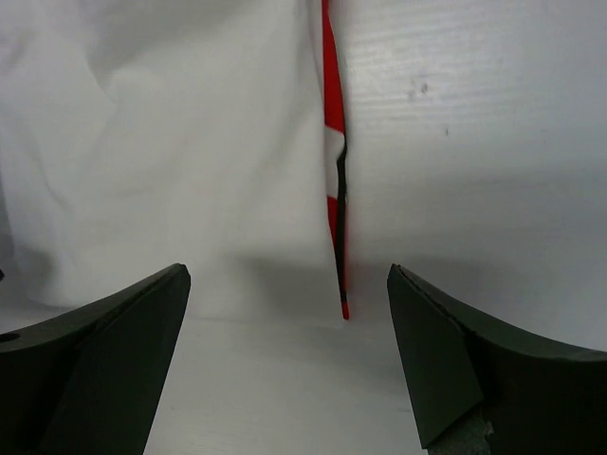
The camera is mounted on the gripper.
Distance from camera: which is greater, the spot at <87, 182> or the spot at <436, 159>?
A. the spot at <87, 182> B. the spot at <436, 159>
A
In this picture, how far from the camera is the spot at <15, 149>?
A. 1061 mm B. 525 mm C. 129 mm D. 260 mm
D
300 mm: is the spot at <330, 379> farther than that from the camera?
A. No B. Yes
A
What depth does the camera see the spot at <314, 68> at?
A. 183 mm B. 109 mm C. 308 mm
A
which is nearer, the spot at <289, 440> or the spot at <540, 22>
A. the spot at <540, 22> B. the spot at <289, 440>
A
